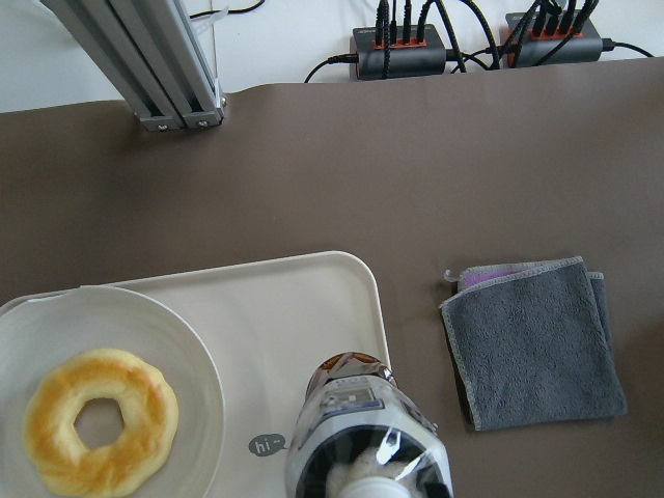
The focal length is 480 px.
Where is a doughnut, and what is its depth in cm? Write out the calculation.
Pixel: (73, 469)
Endpoints: (24, 423), (176, 423)
Span in the image = 176 - 24 = 152 px
True span ≈ 10.3 cm
Depth = focal length * true span / span in the image = 480 * 10.3 / 152 = 32.5 cm
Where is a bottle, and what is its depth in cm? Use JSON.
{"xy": [365, 443], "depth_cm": 17.5}
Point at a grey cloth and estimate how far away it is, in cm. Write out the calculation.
Pixel: (526, 324)
Endpoints: (517, 264), (545, 422)
Span in the image = sqrt((545 - 517)^2 + (422 - 264)^2) = 160 px
True span ≈ 12.4 cm
Depth = focal length * true span / span in the image = 480 * 12.4 / 160 = 37.2 cm
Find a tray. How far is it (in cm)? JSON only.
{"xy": [271, 319], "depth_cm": 38.6}
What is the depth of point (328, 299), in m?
0.390
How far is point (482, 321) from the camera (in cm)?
38.5
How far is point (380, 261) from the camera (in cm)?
39.9
